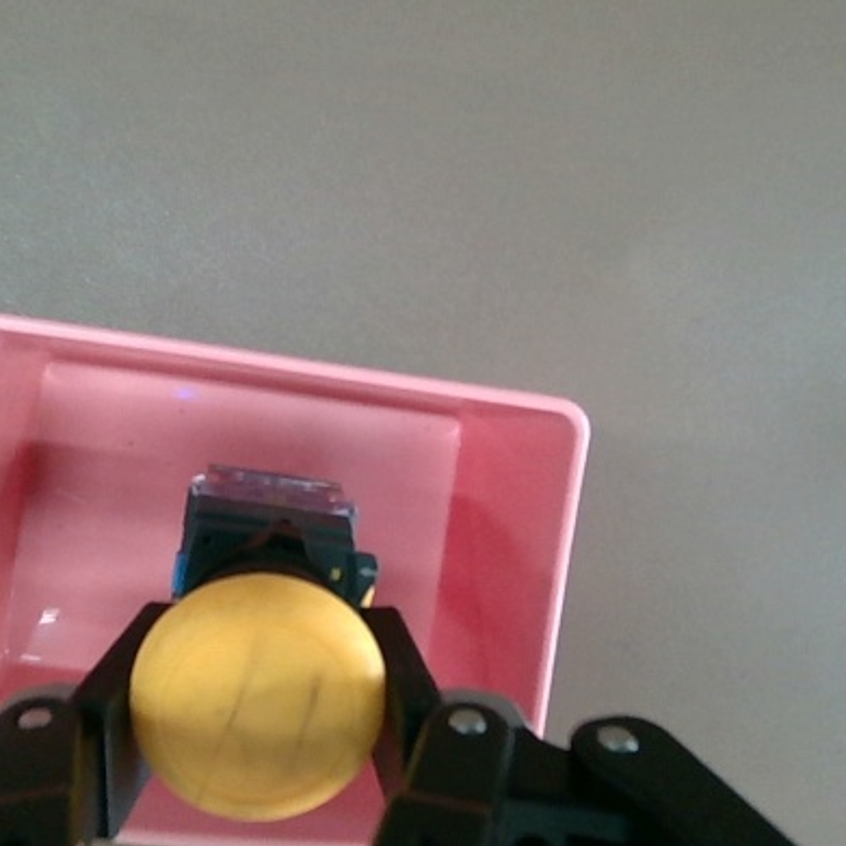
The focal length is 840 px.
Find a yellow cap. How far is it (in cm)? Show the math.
Pixel: (256, 682)
Endpoints: (133, 696), (381, 696)
Size in the image = 381 - 133 = 248 px
Physical size ≈ 3.7 cm
Distance from the camera = focal length × physical size / size in the image = 840 × 3.7 / 248 = 12.5 cm
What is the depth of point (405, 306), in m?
0.259
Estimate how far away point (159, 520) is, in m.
0.246
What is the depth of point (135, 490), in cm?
24.5
